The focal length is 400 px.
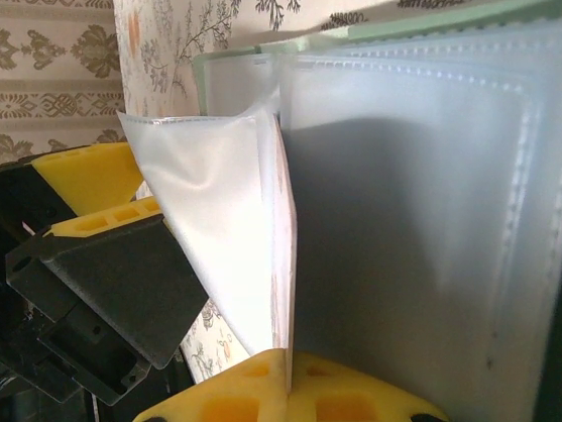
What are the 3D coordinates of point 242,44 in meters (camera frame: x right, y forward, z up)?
(-0.013, 0.131, 0.055)

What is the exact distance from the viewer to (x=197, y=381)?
1.036 ft

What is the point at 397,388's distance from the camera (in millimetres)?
71

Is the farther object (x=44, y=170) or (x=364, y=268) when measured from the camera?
(x=44, y=170)

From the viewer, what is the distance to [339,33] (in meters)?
0.08

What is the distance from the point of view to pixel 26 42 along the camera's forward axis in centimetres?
51.7

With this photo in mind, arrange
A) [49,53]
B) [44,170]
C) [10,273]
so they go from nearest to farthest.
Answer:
[10,273], [44,170], [49,53]

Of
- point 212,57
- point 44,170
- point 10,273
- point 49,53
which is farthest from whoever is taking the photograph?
point 49,53

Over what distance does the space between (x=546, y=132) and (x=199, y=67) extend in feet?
0.51

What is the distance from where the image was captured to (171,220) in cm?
13.0

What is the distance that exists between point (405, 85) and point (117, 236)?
3.72 inches

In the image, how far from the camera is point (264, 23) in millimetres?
114

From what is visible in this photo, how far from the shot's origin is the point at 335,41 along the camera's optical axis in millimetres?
84

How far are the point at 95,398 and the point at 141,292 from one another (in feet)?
0.87

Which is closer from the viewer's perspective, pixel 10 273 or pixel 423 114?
pixel 423 114

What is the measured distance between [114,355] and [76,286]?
3.5cm

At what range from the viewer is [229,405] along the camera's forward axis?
7.0 cm

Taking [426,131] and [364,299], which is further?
[364,299]

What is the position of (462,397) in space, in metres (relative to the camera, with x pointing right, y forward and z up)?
(0.030, 0.064, -0.031)

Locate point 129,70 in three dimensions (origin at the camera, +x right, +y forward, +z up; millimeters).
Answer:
(-161, 422, 150)

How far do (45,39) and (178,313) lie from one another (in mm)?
540

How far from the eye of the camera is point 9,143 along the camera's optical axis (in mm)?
541
